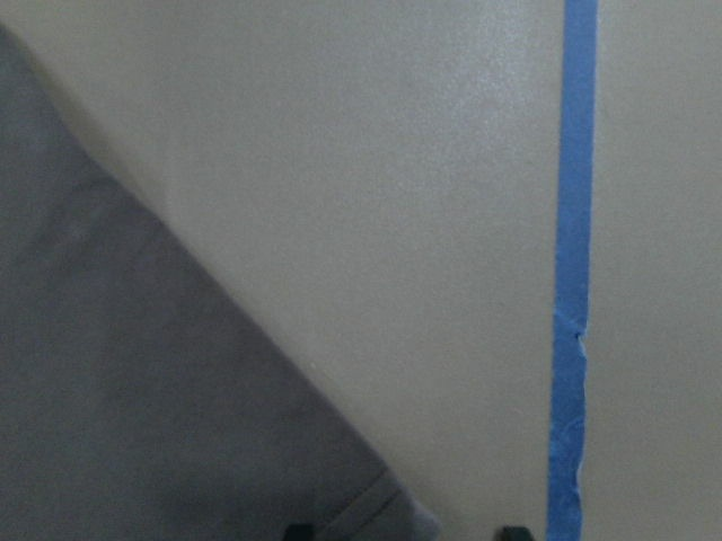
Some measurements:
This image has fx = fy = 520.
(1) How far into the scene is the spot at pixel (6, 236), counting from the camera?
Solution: 16.4 cm.
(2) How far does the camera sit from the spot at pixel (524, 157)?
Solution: 16.1 cm.
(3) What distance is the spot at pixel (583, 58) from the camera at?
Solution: 16.3 cm.
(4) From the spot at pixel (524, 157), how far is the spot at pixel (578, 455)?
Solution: 9.0 cm.
